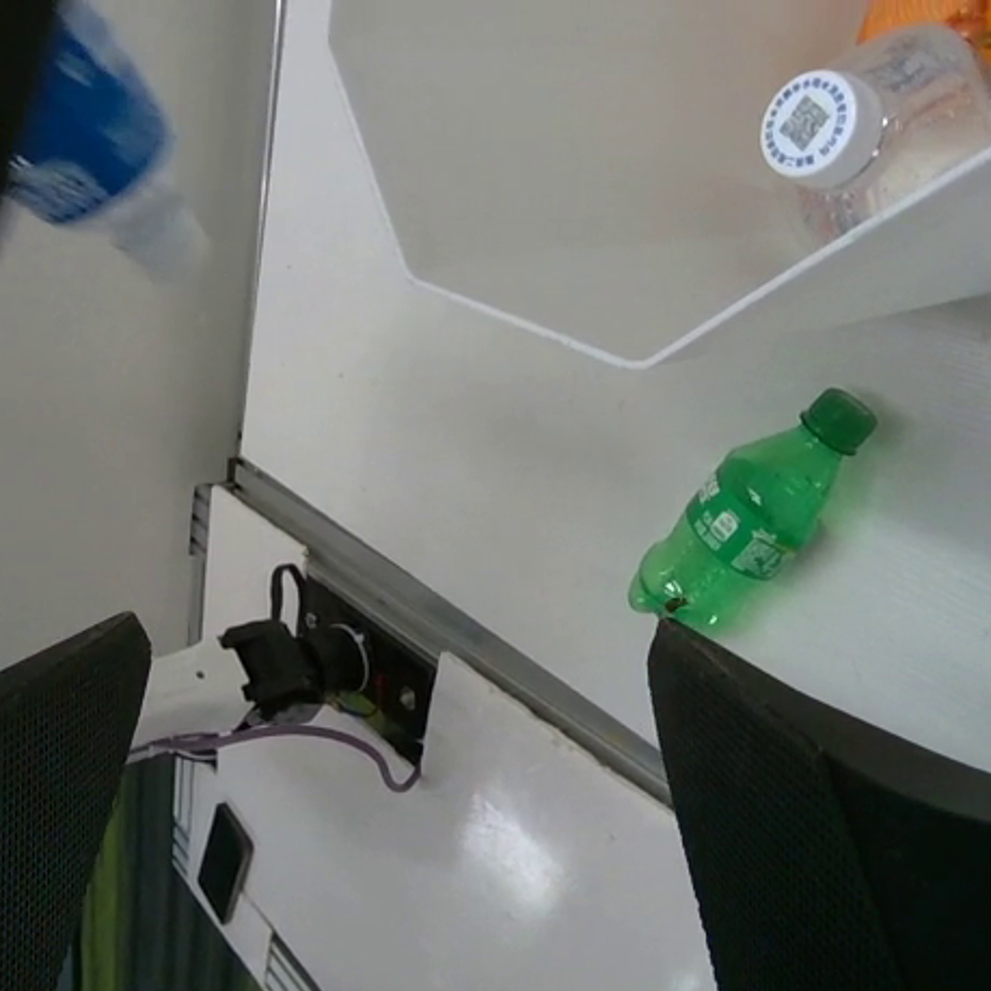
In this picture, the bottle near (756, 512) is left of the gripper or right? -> right
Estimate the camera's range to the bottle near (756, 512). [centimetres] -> 42.2 cm
